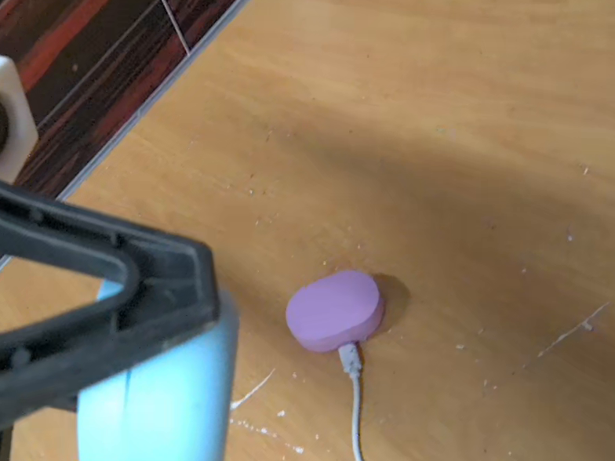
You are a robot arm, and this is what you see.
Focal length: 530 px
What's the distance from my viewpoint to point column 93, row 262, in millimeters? Close to 81 mm.
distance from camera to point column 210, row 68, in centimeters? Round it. Close to 59 cm.
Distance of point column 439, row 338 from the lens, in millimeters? It's about 344 mm away.
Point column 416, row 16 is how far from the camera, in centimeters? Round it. Roughly 53 cm.
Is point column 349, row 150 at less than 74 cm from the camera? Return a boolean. true
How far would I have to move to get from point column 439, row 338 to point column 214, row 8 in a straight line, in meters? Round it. Approximately 0.53 m.
